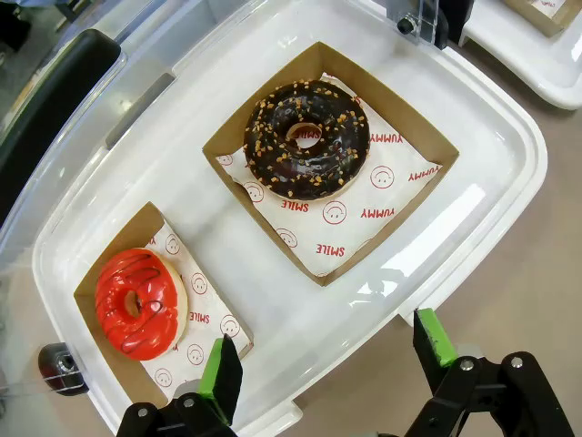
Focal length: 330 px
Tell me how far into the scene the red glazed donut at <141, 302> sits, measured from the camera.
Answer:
24.4 cm
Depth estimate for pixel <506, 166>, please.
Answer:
21.0 cm
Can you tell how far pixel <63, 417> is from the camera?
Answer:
29.0 cm
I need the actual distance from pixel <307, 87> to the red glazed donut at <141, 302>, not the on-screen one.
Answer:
21.0 cm
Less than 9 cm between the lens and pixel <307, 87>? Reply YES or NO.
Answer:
NO
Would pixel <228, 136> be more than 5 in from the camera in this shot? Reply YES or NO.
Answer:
YES
